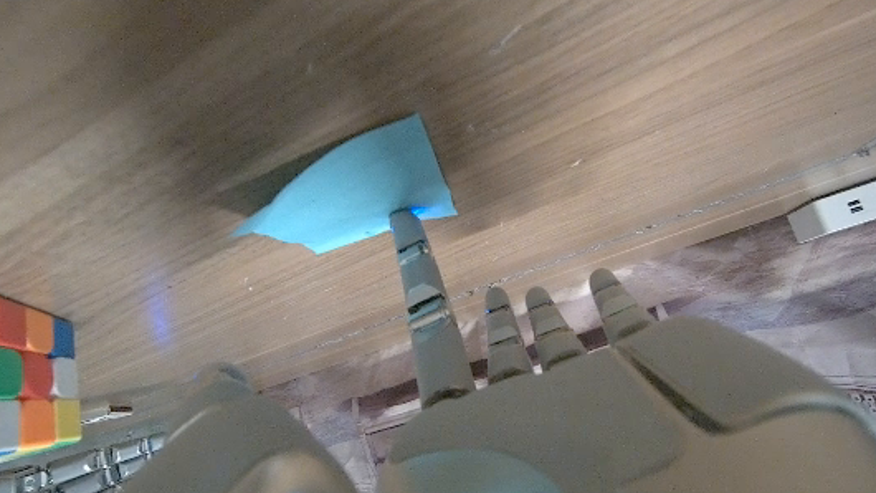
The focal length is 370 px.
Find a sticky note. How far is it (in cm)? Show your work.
Location: (349, 191)
Opposite edges: (249, 234), (438, 163)
Apparent size = √((438 − 249)² + (234 − 163)²) = 202 px
True size ≈ 8.2 cm
Distance = focal length × true size / apparent size = 370 × 8.2 / 202 = 15.0 cm
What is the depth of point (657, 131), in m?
0.170
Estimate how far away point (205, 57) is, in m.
0.077
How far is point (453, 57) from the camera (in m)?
0.094
